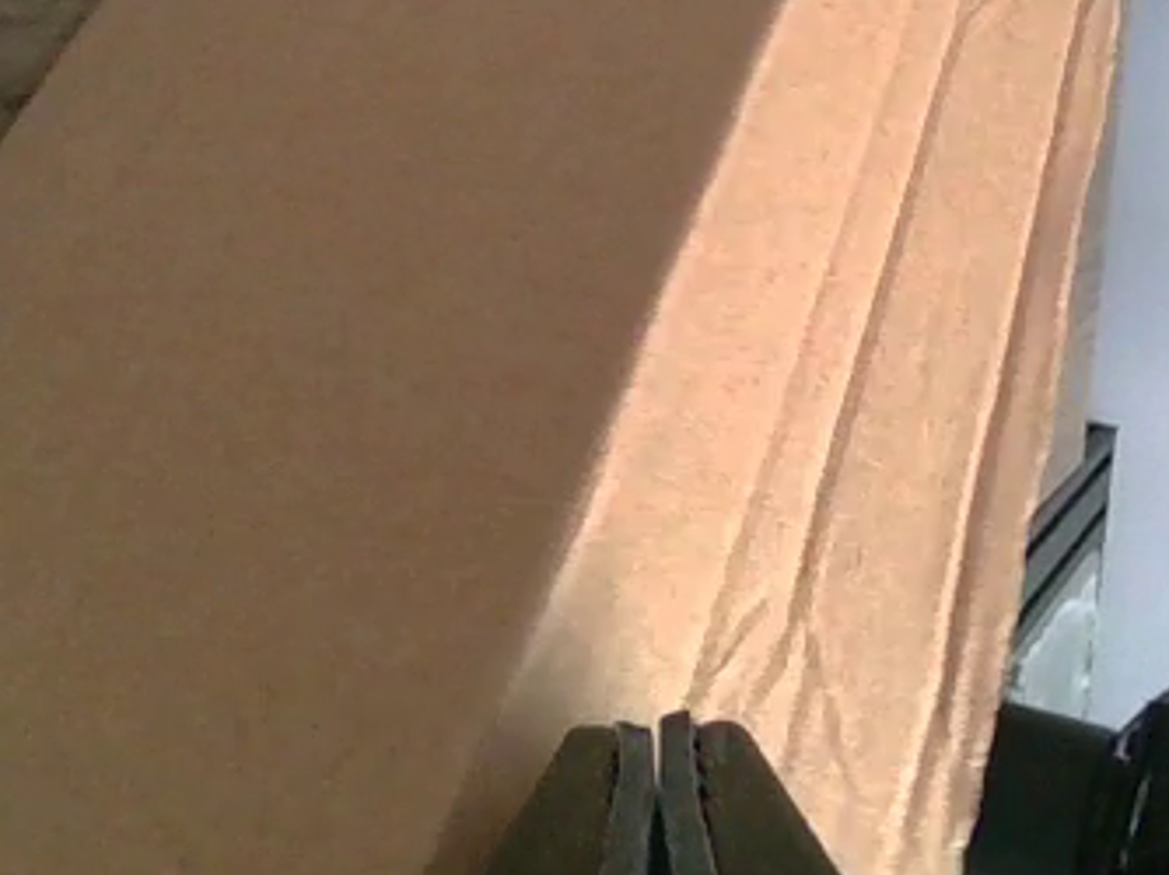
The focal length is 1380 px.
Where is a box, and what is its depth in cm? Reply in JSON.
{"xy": [498, 309], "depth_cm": 11.4}
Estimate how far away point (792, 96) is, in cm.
12.3
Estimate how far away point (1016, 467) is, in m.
0.158
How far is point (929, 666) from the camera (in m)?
0.142
